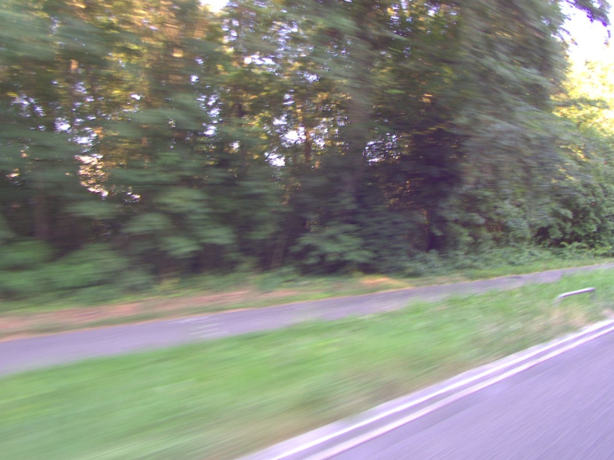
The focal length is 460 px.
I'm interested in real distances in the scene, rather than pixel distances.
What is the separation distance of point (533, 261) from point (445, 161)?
6294 mm

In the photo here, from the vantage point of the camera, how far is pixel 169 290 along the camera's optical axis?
9.38m

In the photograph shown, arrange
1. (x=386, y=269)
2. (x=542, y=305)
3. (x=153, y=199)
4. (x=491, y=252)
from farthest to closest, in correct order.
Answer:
(x=491, y=252) > (x=386, y=269) > (x=153, y=199) > (x=542, y=305)

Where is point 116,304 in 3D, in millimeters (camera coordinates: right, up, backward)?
(-3432, -1290, -8147)

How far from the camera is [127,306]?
8.04 m

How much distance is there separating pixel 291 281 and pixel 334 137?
11.9 ft

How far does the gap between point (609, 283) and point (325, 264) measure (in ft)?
23.6

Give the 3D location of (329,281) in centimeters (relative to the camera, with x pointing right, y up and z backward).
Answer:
(55, -127, -1178)

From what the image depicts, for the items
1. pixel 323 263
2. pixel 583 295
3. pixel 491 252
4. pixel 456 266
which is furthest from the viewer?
pixel 491 252

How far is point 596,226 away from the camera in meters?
25.3

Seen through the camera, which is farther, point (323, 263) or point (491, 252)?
point (491, 252)

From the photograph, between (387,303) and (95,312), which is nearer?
(95,312)

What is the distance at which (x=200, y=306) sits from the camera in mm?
8270

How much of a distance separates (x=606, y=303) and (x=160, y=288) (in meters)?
8.45

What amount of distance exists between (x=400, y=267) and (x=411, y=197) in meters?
2.46

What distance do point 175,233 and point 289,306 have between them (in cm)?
280

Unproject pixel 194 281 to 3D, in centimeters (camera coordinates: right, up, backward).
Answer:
(-253, -112, -1021)

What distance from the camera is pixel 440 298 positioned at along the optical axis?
30.5 feet

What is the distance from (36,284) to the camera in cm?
790

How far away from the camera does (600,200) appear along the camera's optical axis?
2517 cm

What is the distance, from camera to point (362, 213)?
12687 mm

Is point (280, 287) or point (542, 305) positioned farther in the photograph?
point (280, 287)

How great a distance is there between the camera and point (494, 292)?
10.4m
